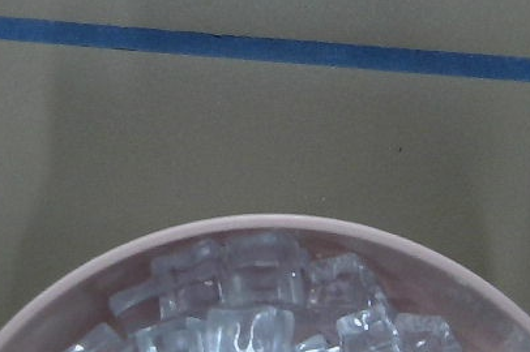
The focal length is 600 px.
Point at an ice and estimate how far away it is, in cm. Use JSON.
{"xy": [247, 339], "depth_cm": 19.9}
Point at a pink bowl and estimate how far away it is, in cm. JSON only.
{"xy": [500, 337], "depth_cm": 17.9}
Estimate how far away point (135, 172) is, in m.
0.262
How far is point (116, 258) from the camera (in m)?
0.164
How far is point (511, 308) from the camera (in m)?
0.161
